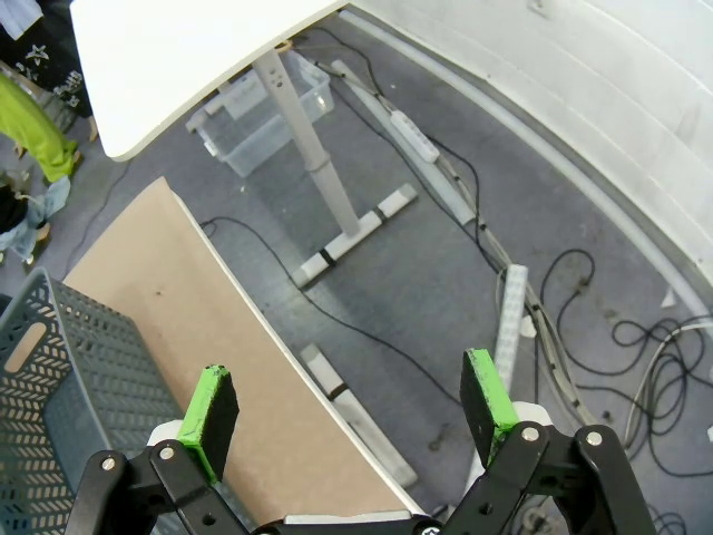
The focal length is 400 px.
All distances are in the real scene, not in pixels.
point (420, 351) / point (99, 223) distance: 1.61 m.
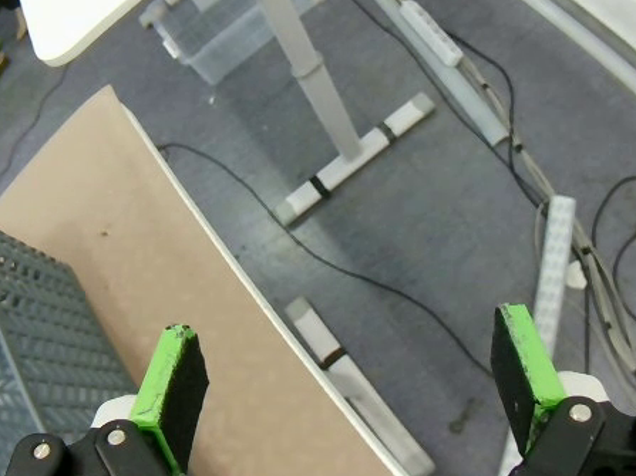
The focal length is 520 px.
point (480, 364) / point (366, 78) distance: 0.84 m.
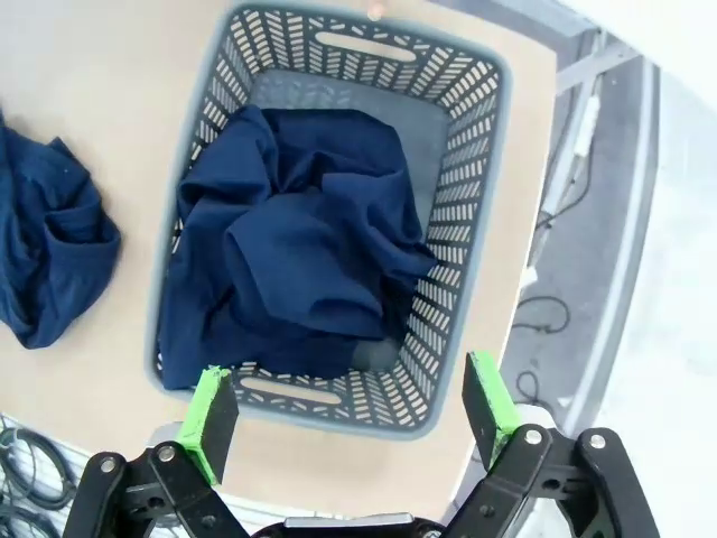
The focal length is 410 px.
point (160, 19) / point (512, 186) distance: 0.43 m.
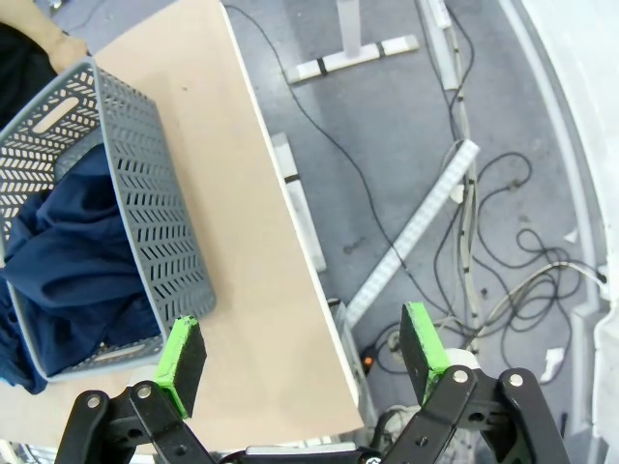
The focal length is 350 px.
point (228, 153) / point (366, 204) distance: 0.93 m.
